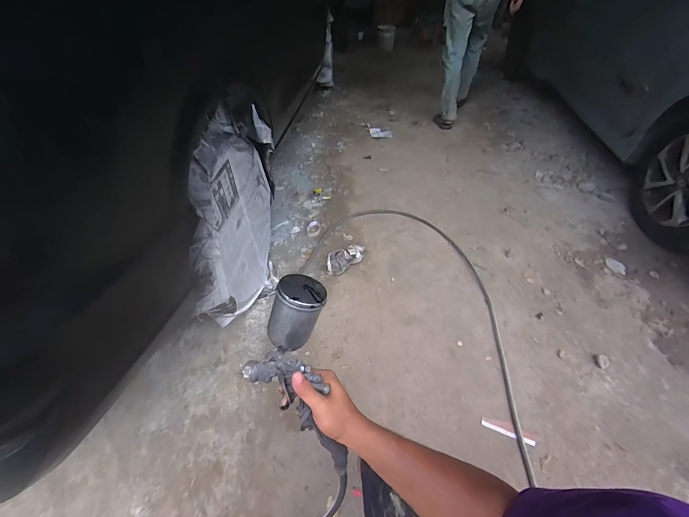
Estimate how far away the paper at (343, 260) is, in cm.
137.2
